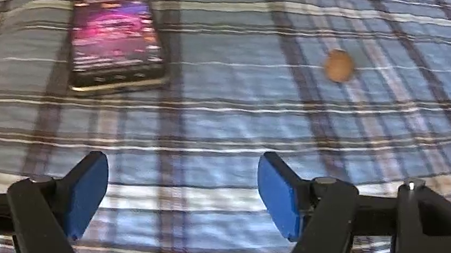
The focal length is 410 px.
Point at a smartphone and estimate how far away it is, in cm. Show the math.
Position in the image: (117, 50)
Opposite edges: (71, 40), (157, 31)
Size in the image = √((157 - 71)² + (40 - 31)²) = 86 px
Real size ≈ 7.4 cm
Distance from the camera = focal length × real size / size in the image = 410 × 7.4 / 86 = 35.3 cm
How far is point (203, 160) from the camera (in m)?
0.247
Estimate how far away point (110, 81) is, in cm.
29.4
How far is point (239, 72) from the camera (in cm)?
31.7
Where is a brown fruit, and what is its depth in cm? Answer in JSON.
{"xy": [339, 62], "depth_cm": 30.2}
